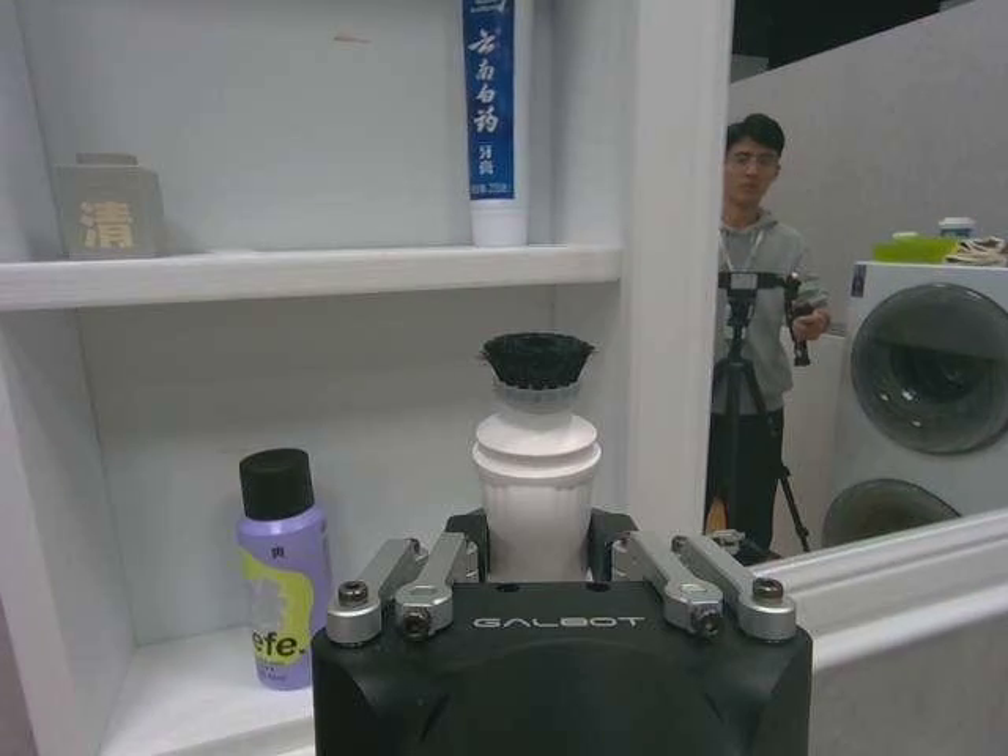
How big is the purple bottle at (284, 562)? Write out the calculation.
True span ~ 12.3 cm
Edge pixels: (273, 451), (298, 687)
Apparent span = sqrt((298 - 273)**2 + (687 - 451)**2) = 237 px
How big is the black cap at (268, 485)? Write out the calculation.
True span ~ 3.3 cm
Edge pixels: (241, 489), (310, 480)
Apparent span = sqrt((310 - 241)**2 + (489 - 480)**2) = 70 px
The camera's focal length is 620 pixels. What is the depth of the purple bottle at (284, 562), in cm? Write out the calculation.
Distance from the camera = focal length * true span / apparent span = 620 * 12.3 / 237 = 32.2 cm
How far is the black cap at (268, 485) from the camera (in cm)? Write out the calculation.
Distance from the camera = focal length * true span / apparent span = 620 * 3.3 / 70 = 29.2 cm
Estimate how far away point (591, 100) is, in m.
0.315
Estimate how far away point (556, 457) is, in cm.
18.9
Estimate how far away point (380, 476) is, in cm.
39.2
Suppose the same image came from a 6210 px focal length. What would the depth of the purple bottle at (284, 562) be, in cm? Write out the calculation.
Distance from the camera = focal length * true span / apparent span = 6210 * 12.3 / 237 = 322.3 cm
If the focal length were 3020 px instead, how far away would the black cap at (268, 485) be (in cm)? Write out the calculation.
Distance from the camera = focal length * true span / apparent span = 3020 * 3.3 / 70 = 142.4 cm
